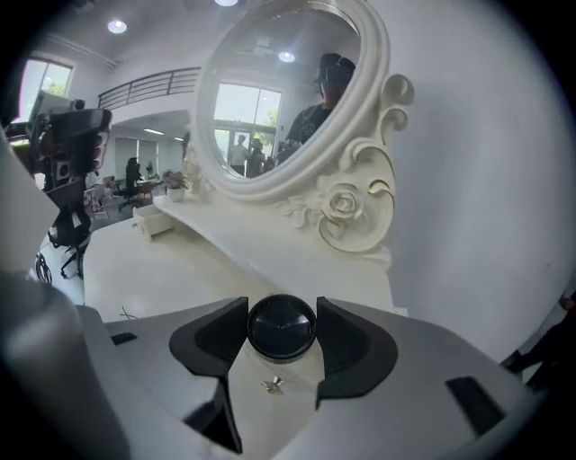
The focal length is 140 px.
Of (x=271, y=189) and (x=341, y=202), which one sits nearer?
(x=341, y=202)

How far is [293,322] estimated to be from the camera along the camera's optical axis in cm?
9.2

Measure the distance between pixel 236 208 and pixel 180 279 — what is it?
8.61 inches

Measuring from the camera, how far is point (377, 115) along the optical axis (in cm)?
14.7

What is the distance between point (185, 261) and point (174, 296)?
0.347 ft

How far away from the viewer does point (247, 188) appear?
300 millimetres

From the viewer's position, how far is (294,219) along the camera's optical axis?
277 mm

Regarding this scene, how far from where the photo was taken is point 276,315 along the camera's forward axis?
3.69 inches

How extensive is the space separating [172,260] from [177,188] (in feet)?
0.837

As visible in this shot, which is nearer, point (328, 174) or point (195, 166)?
point (328, 174)

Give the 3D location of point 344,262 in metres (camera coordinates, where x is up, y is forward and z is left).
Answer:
(-0.063, 0.236, -0.103)

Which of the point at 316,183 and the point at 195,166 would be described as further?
the point at 195,166

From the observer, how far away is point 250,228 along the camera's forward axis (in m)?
0.314

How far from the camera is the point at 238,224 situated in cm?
32.4

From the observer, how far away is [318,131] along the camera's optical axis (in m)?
0.196

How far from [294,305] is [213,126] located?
527mm

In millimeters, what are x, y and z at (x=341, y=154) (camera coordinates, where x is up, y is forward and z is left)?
(117, 193, -85)

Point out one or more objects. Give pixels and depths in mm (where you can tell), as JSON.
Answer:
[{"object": "round black compact", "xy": [282, 329], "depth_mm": 89}, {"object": "white desk", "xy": [154, 274]}]
